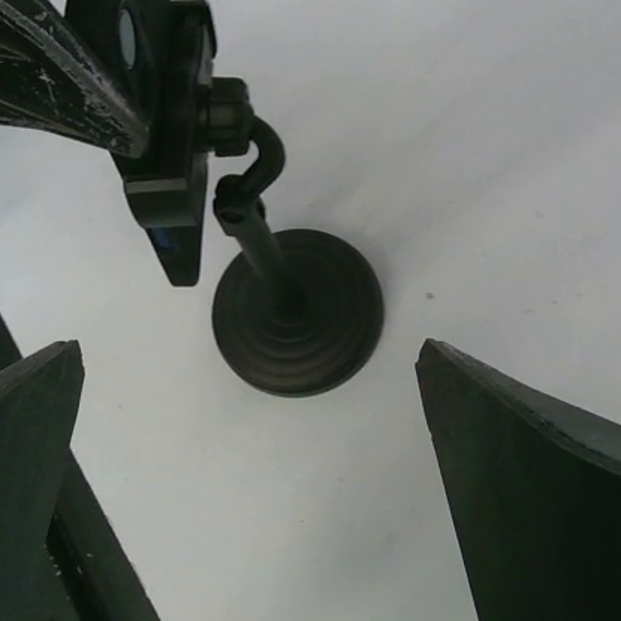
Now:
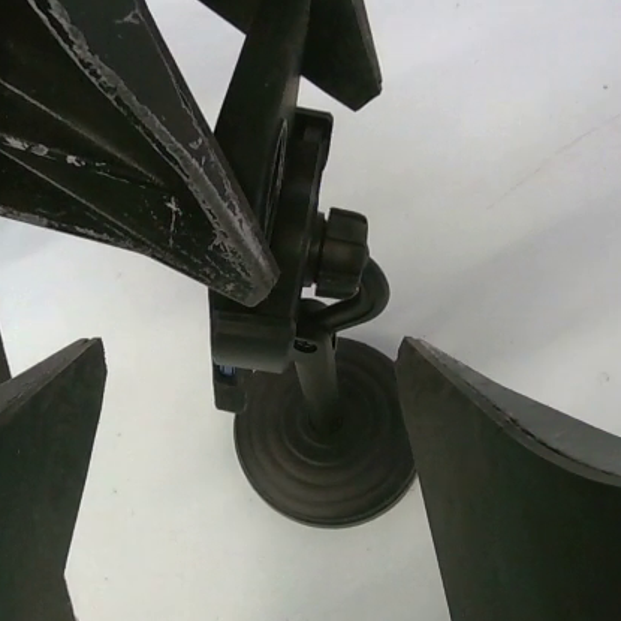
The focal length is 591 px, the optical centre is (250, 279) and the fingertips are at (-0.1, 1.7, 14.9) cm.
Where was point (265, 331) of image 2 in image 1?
[166, 184]
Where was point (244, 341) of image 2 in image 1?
[153, 198]
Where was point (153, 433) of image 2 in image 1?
[146, 353]
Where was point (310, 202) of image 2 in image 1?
[191, 74]
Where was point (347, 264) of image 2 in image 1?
[231, 120]
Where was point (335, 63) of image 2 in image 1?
out of view
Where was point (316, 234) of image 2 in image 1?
[201, 101]
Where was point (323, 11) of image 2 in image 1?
out of view
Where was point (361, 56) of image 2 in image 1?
out of view
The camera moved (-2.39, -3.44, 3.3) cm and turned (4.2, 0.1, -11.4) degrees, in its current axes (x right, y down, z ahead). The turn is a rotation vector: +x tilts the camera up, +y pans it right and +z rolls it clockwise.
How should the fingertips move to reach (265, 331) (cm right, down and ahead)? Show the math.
In image 1: (166, 184)
Lens distortion: small
Corrected for the turn = (166, 184) rotated by (-4.2, -0.1, 11.4) degrees = (182, 213)
Shift in y = 213 − 331 = -118 px
Pixels from centre = 213 − 279 = -66 px
Depth = (focal length × move down − pixels from centre × move ahead) / shift = (591 × (-3.44) − (-66) × 3.3) / (-118) = (-2033.04 − (-217.8)) / (-118) = -1815.24 / (-118) = 15.4 cm
Right of the camera = (x − centre x) × depth / focal length = (265 − 250) × 15.4 / 591 = 0.4 cm
Down from the camera = (y − centre y) × depth / focal length = (331 − 279) × 15.4 / 591 = 1.4 cm
Offset = (right, down, depth) − fingertips = (0.4, 1.4, 15.4) − (-0.1, 1.7, 14.9) = (0.5, -0.3, 0.5) cm
If I closed now, would that point be between the fingertips? yes
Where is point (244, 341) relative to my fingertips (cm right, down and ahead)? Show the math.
In image 1: (153, 198)
Lens distortion: small
Corrected for the turn = (153, 198) rotated by (-4.2, -0.1, 11.4) degrees = (166, 224)
Shift in y = 224 − 341 = -117 px
Pixels from centre = 224 − 279 = -55 px
Depth = (focal length × move down − pixels from centre × move ahead) / shift = (591 × (-3.44) − (-55) × 3.3) / (-117) = (-2033.04 − (-181.5)) / (-117) = -1851.54 / (-117) = 15.8 cm
Right of the camera = (x − centre x) × depth / focal length = (244 − 250) × 15.8 / 591 = -0.2 cm
Down from the camera = (y − centre y) × depth / focal length = (341 − 279) × 15.8 / 591 = 1.7 cm
Offset = (right, down, depth) − fingertips = (-0.2, 1.7, 15.8) − (-0.1, 1.7, 14.9) = (-0.1, 0.0, 0.9) cm
If I closed now, would that point be between the fingertips? maybe
